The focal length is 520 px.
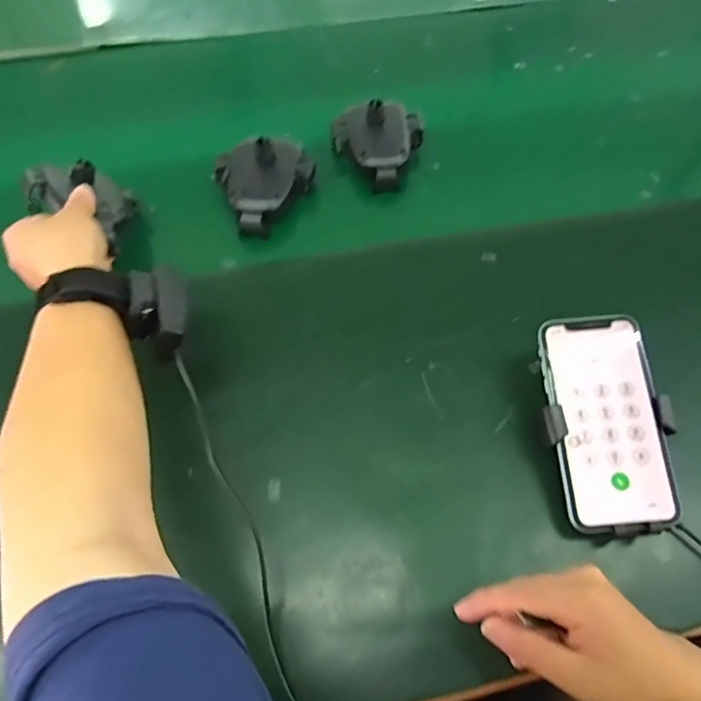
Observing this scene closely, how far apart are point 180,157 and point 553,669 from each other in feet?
2.14

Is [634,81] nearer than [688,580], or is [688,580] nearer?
[688,580]

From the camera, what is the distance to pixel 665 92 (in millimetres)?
597

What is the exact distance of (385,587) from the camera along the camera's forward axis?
0.35m

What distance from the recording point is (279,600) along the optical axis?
36.1 cm

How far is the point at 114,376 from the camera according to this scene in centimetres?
30.7

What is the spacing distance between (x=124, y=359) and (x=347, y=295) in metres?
0.19

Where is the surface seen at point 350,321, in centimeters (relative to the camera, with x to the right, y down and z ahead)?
(0.1, -2.7, 45.5)

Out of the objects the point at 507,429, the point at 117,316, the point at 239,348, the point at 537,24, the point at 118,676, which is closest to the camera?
the point at 118,676

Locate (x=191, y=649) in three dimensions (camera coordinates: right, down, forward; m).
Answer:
(-0.060, 0.113, 0.206)

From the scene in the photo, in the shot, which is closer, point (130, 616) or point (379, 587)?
point (130, 616)

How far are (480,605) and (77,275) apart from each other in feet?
1.05

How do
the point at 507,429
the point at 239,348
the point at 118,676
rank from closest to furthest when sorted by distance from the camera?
the point at 118,676 → the point at 507,429 → the point at 239,348

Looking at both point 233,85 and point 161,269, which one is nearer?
point 161,269

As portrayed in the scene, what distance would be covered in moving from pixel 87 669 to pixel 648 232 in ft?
2.23

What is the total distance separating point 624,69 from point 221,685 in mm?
750

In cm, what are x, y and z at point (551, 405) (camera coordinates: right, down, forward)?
(14.6, 3.9, 36.9)

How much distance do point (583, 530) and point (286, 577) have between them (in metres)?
0.21

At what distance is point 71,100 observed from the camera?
61.4 centimetres

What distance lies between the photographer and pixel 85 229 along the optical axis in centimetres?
37.8

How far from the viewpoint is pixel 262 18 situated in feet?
2.20

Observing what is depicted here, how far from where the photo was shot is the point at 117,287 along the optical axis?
1.119ft

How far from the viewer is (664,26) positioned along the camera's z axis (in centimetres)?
63.8
